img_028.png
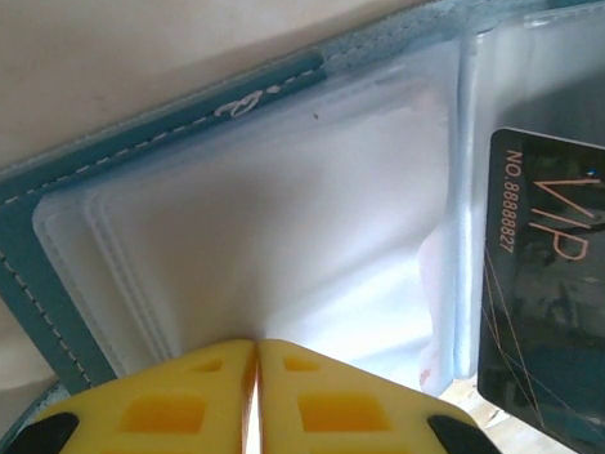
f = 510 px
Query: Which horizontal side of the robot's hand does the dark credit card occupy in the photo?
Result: right
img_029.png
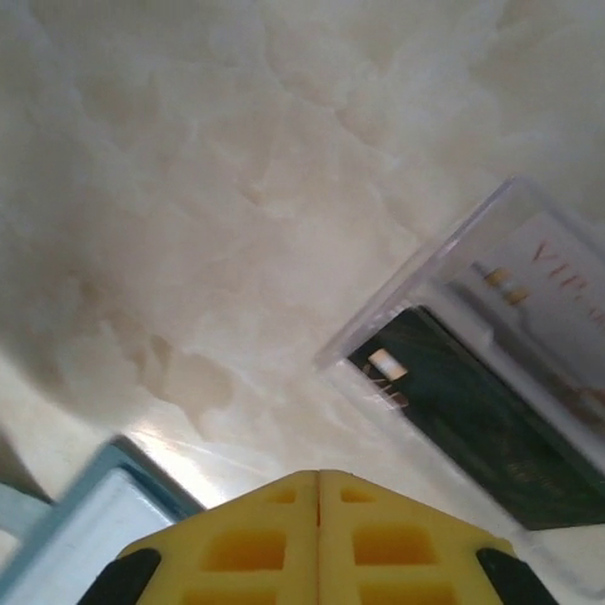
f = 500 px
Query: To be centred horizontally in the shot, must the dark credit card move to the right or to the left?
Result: left
